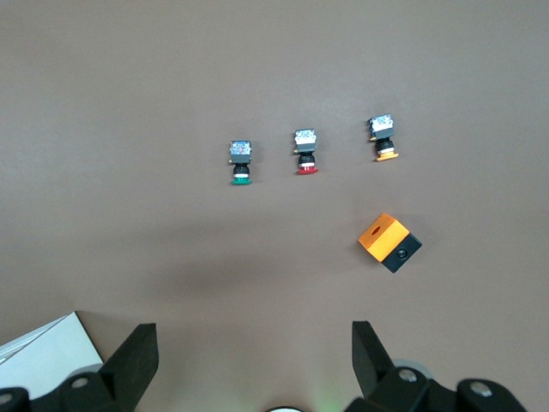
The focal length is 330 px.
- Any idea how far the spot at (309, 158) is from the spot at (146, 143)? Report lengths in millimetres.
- 304mm
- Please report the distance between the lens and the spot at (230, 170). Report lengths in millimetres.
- 622mm
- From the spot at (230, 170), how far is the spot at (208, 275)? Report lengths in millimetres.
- 211mm
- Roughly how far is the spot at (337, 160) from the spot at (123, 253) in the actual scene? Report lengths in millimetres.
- 452mm
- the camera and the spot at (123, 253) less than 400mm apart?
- No
